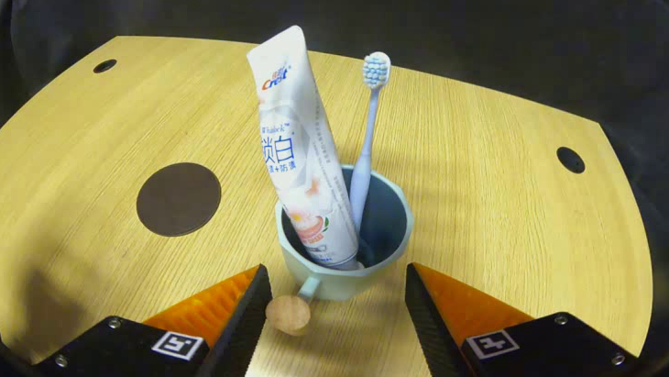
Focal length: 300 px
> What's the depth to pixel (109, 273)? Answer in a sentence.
Seen from the camera, pixel (109, 273) lies at a depth of 0.209 meters.
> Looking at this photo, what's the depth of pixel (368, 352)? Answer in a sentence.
The distance from the camera to pixel (368, 352) is 0.190 meters.
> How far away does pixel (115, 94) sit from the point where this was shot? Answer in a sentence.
Pixel (115, 94) appears at a camera distance of 0.356 meters.
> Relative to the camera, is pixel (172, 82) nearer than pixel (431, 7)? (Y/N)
N
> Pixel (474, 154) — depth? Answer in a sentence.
Measured from the camera, pixel (474, 154) is 0.314 meters away.
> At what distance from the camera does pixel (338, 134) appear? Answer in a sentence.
Measured from the camera, pixel (338, 134) is 0.324 meters away.
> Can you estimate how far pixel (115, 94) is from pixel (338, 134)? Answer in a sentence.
Pixel (115, 94) lies at a distance from pixel (338, 134) of about 0.374 meters.
